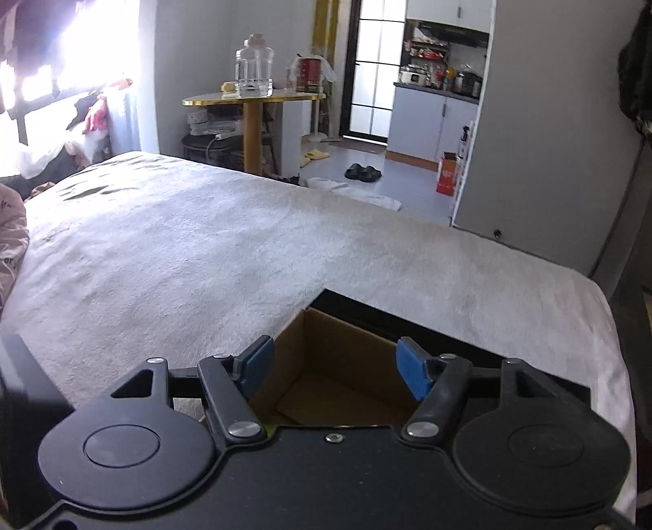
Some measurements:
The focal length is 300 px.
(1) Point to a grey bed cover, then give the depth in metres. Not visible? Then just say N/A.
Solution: (204, 245), 0.53 m
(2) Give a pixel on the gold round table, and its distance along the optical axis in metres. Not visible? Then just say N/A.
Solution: (253, 98), 0.76 m
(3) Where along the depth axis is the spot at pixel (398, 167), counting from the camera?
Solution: Around 2.45 m.
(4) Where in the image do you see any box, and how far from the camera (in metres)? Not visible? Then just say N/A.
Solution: (326, 367), 0.30 m
